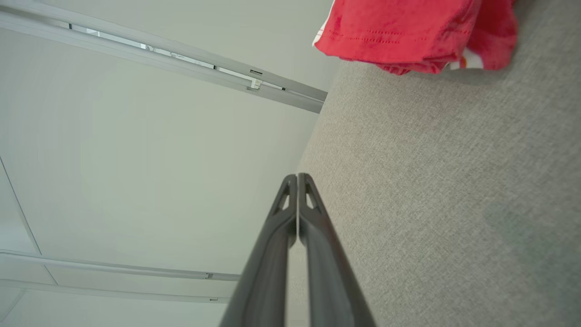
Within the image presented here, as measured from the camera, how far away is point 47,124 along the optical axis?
66.3cm

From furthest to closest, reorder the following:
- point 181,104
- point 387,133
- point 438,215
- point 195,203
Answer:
point 195,203
point 181,104
point 387,133
point 438,215

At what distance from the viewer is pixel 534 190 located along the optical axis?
106 millimetres

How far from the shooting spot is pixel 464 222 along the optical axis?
0.134 meters

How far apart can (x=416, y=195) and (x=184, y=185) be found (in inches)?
33.16

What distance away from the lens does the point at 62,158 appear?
730mm

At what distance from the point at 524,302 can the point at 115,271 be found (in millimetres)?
1448

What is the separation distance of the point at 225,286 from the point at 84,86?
3.537ft

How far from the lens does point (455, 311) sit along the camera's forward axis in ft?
0.423

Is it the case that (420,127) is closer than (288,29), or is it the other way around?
(420,127)

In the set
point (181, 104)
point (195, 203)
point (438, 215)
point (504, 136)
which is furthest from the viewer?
point (195, 203)

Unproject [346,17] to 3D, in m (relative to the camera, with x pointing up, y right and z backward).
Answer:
(0.116, 0.045, -0.177)

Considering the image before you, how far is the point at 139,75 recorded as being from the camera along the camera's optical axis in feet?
2.047

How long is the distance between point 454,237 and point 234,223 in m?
0.942

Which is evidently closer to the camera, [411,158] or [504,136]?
[504,136]

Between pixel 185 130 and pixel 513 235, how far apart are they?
2.559 feet

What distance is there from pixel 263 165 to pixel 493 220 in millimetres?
745

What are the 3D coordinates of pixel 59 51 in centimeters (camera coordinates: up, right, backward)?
(29.7, -61.3, -56.5)

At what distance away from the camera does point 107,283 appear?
1.077 meters

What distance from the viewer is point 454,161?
0.481 feet

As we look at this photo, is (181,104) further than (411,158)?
Yes

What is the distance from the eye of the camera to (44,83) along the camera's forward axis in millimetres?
602

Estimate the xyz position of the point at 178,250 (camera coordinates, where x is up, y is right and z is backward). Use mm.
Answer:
(-417, -523, -1045)
